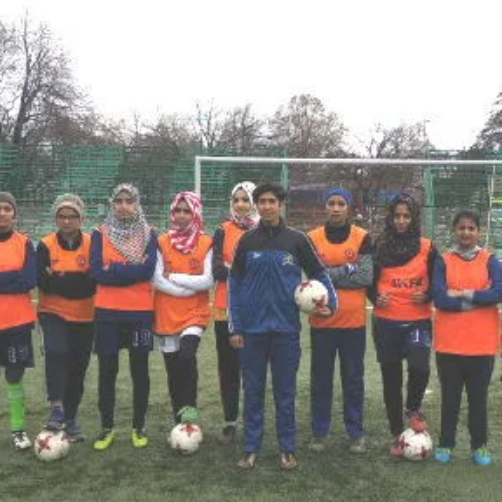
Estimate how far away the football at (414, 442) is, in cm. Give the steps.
Opposite edges: (400, 444), (432, 444)
Physical size ≈ 20.8 cm
Size in the image = 432 − 400 = 32 px
Focal length ≈ 740 px
Depth = focal length × physical size ÷ size in the image = 740 × 20.8 ÷ 32 = 481.0 cm
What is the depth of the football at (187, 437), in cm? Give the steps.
Opposite edges: (167, 439), (202, 439)
Physical size ≈ 23.3 cm
Size in the image = 202 − 167 = 35 px
Depth = focal length × physical size ÷ size in the image = 740 × 23.3 ÷ 35 = 492.6 cm
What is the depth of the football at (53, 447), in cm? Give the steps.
Opposite edges: (33, 445), (69, 445)
Physical size ≈ 23.6 cm
Size in the image = 69 − 33 = 36 px
Depth = focal length × physical size ÷ size in the image = 740 × 23.6 ÷ 36 = 485.1 cm
